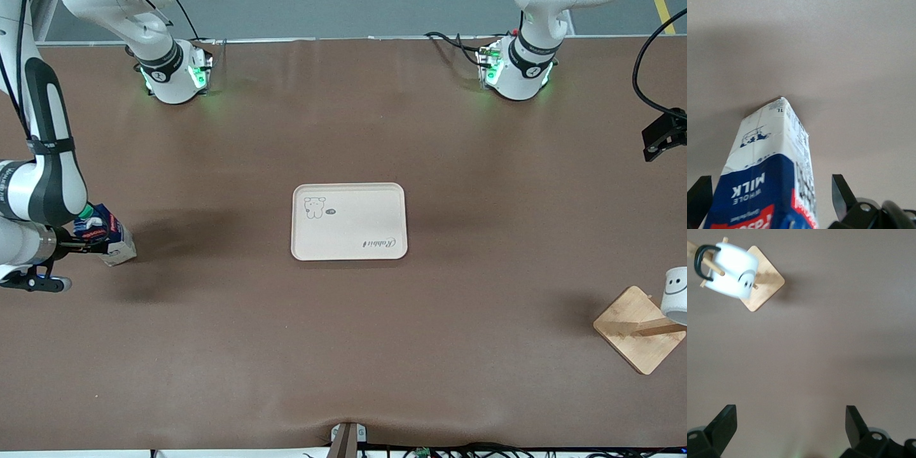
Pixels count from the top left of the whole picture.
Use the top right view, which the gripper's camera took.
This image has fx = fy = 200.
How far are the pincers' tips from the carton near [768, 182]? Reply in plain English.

The carton near [768, 182] is located 1.1 inches from the end effector's fingertips.

